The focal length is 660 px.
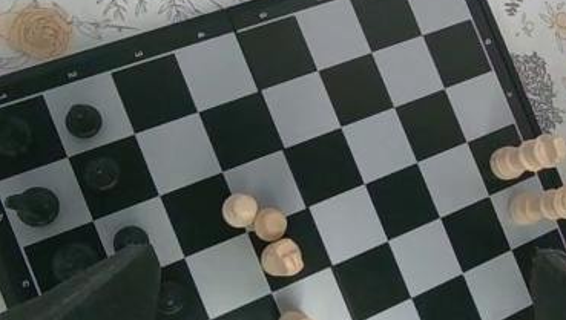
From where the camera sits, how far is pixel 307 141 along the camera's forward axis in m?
0.335

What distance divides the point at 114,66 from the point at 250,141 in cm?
7.3

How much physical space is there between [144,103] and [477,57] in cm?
17.9

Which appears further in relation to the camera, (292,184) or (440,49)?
(440,49)

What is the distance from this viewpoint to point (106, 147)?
319 mm

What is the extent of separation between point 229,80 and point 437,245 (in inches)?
5.36

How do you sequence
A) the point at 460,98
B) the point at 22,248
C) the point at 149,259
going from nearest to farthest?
the point at 149,259, the point at 22,248, the point at 460,98

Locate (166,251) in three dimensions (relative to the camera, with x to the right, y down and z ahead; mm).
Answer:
(-53, 43, 315)

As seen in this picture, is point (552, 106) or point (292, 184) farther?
point (552, 106)

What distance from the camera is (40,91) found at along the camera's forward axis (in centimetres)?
31.8

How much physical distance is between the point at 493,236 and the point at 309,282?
0.339ft

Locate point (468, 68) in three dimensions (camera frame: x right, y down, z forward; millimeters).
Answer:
(103, -51, 356)

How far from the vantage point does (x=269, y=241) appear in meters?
0.314

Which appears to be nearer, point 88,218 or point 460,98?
point 88,218

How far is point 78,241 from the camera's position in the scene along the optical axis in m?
0.309

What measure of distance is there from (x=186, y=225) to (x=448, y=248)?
0.441ft

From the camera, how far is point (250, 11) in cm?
34.2

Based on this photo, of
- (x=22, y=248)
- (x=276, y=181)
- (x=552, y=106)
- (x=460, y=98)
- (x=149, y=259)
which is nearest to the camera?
(x=149, y=259)

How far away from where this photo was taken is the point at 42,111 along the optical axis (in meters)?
0.317

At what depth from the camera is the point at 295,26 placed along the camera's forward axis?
1.129ft

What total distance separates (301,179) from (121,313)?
0.207 metres

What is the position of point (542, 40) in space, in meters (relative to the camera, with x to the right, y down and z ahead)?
(0.157, -0.072, 0.387)

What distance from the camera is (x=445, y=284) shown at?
13.20 inches
